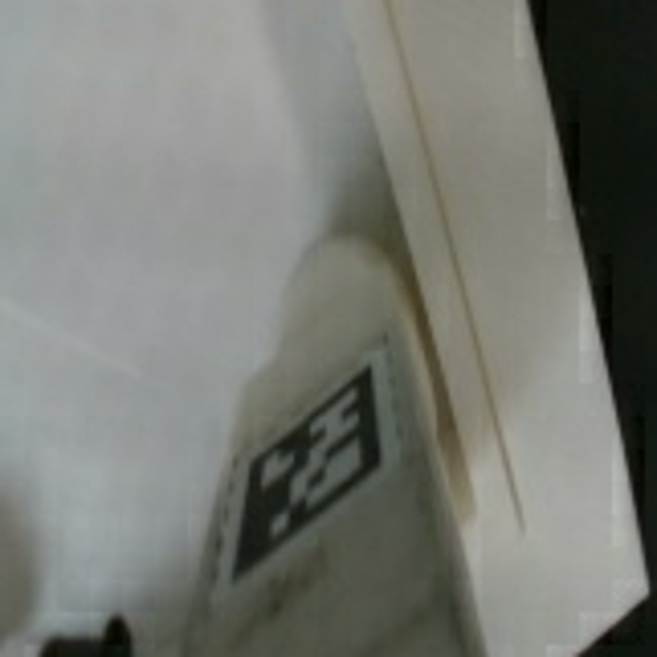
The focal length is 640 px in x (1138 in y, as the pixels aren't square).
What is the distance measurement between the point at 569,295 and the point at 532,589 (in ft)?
0.12

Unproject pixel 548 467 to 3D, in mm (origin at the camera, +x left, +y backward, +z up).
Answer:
(-44, -126, -15)

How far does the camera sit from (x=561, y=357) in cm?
12.2

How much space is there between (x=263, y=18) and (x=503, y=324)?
2.38 inches

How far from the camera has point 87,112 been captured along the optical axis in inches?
5.45

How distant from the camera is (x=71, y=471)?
15.3 cm

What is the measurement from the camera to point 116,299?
0.14 meters

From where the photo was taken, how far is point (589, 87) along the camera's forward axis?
13.9 centimetres

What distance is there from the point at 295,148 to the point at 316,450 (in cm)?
6.0

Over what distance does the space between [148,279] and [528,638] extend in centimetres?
9.2

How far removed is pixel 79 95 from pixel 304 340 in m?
0.06

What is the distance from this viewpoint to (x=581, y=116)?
0.459ft

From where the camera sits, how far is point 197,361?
0.15 metres

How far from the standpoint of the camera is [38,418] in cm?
15.0

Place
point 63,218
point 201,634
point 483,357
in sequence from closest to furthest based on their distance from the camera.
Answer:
point 201,634 → point 483,357 → point 63,218

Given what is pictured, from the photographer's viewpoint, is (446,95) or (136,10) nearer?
(446,95)

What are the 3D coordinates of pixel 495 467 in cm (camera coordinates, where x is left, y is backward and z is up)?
(-3.3, -12.5, -1.5)

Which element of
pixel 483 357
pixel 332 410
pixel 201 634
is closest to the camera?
pixel 201 634

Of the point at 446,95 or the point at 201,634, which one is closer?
the point at 201,634

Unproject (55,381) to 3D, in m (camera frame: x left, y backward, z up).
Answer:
(0.062, -0.149, -0.007)

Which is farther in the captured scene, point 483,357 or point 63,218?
point 63,218

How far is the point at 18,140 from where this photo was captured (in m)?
0.14

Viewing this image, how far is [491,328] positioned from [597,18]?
49mm
